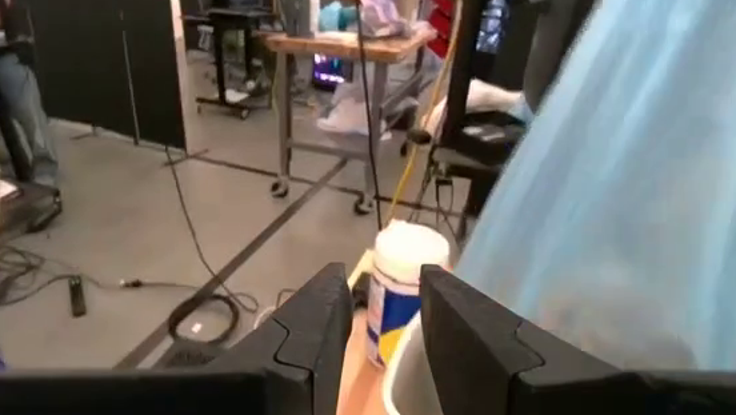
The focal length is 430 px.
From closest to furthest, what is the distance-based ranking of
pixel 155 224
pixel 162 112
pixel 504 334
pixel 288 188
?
pixel 504 334 < pixel 155 224 < pixel 288 188 < pixel 162 112

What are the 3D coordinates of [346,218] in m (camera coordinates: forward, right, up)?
(2.683, -0.140, -0.067)

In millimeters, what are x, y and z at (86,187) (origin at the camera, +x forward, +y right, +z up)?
(2814, -1903, 135)

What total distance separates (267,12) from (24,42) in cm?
219.9

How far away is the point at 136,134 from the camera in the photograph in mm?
3448

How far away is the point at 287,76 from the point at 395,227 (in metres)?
2.190

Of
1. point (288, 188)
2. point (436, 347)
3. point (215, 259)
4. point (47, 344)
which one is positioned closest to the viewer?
point (436, 347)

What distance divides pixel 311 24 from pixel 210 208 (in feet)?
4.149

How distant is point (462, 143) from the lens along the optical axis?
105.1cm

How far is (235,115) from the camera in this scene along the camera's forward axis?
4230mm

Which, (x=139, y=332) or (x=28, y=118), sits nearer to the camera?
(x=139, y=332)

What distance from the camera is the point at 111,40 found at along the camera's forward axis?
10.295 feet

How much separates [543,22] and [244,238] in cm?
187.6

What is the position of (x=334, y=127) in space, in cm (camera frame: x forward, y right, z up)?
(280.1, -22.4, 51.7)

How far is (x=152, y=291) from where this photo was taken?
197.7cm

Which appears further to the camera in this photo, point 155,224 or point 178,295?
point 155,224

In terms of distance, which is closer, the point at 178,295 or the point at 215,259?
the point at 178,295

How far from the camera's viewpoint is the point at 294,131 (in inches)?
114.64

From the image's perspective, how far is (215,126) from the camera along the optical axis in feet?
12.921

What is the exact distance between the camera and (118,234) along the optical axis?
237.5 cm

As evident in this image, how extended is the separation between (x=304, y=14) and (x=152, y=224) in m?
1.501

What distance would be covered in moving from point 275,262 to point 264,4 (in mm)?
2730

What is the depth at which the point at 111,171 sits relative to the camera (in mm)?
3039
